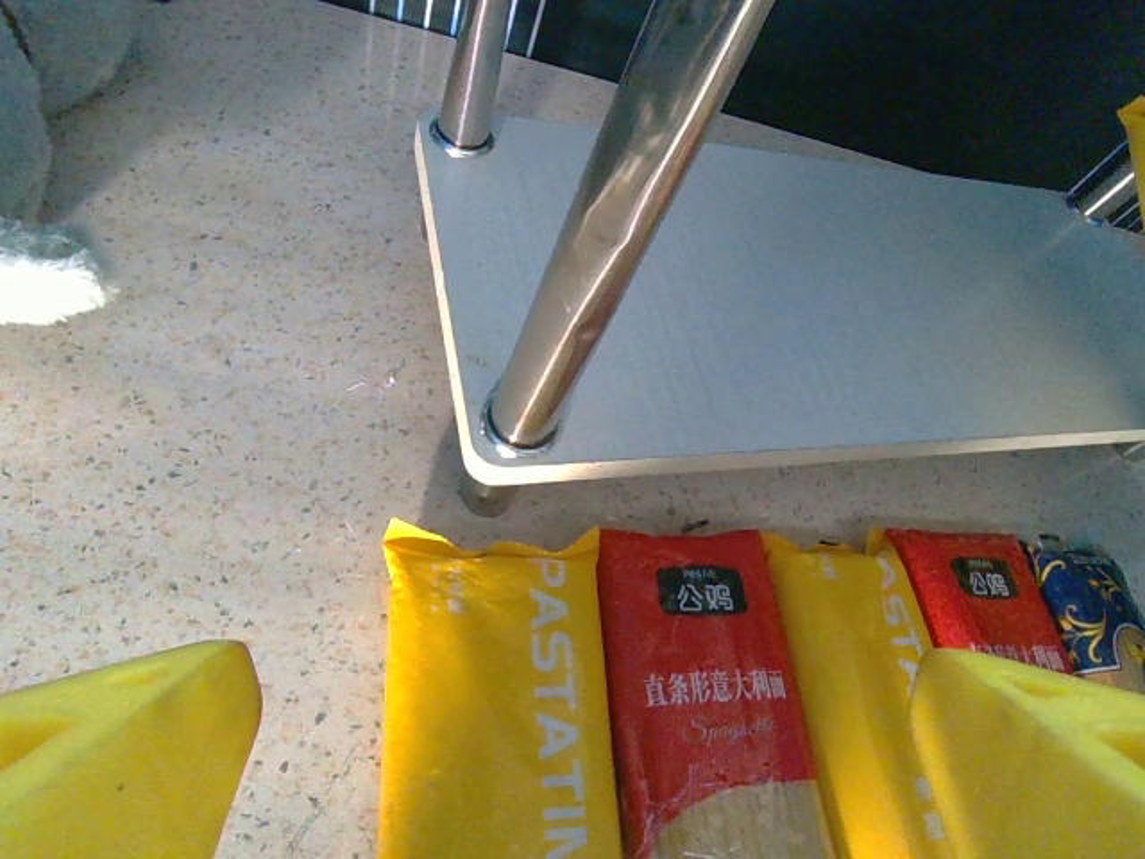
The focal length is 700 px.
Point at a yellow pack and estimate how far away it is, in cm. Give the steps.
Pixel: (494, 738)
Edges: (385, 689), (605, 689)
Apparent size = 605 - 385 = 220 px
Physical size ≈ 8.1 cm
Distance from the camera = focal length × physical size / apparent size = 700 × 8.1 / 220 = 25.8 cm
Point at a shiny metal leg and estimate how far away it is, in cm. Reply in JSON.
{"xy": [693, 45], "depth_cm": 12.9}
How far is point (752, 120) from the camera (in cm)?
55.1
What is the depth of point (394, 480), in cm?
30.5
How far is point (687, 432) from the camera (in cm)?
28.5
